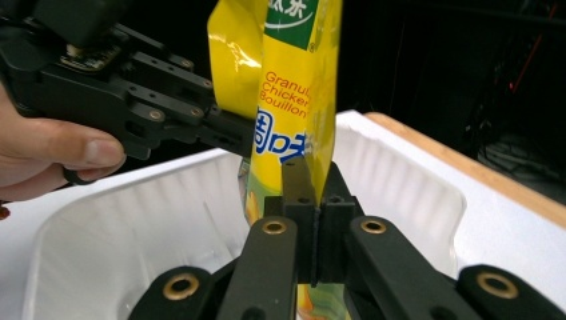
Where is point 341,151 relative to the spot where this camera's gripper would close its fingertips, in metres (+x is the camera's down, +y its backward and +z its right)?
(-0.014, -0.161, 0.046)

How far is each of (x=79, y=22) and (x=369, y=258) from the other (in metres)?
0.156

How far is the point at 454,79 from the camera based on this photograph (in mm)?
1277

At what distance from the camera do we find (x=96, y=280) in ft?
0.650

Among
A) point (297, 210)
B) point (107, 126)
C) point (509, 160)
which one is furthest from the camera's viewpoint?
point (509, 160)

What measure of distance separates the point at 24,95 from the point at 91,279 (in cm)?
12.6

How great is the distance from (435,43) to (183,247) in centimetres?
134.4

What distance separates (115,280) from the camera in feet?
0.700

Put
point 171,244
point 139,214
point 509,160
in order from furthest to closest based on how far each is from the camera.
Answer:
point 509,160 > point 171,244 > point 139,214

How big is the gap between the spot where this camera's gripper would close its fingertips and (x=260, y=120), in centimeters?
2.9

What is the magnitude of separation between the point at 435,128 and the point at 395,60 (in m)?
0.401

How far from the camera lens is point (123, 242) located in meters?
0.206

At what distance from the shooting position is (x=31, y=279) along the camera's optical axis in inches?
5.45

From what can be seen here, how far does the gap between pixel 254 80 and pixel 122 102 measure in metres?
0.065

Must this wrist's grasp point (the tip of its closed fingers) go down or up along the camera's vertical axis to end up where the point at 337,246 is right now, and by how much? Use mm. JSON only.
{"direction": "down", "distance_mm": 18}

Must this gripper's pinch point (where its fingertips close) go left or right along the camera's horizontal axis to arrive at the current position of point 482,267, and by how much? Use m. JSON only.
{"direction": "right", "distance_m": 0.030}

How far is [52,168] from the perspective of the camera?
6.85 inches

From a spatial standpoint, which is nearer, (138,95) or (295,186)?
(295,186)

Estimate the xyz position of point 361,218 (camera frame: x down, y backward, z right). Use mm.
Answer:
(15, -74, 20)

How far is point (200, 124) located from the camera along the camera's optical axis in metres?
0.163

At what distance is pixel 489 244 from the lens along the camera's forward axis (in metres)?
0.269

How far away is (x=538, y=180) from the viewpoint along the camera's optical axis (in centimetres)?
140.7

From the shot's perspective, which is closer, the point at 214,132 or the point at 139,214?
the point at 214,132

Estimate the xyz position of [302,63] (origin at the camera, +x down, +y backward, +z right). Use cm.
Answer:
(-3.2, -9.5, 0.7)

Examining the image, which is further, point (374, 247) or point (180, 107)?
point (180, 107)

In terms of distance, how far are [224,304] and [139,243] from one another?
0.196 metres

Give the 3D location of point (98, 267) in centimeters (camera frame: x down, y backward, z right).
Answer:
(7.4, -19.7, -12.6)
